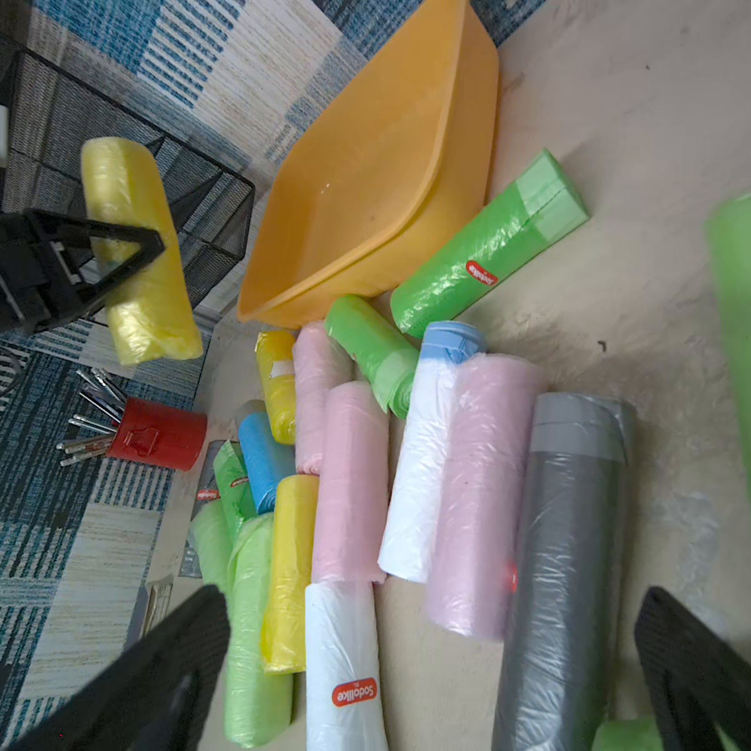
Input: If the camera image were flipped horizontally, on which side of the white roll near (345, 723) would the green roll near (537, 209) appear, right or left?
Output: Left.
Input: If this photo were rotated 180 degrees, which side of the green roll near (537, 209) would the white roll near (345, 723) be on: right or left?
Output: Right.
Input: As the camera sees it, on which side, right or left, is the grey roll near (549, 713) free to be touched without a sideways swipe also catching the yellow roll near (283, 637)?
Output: Right.
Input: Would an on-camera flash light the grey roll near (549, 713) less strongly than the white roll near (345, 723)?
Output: No.
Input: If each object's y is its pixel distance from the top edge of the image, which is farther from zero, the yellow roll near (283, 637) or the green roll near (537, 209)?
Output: The yellow roll.
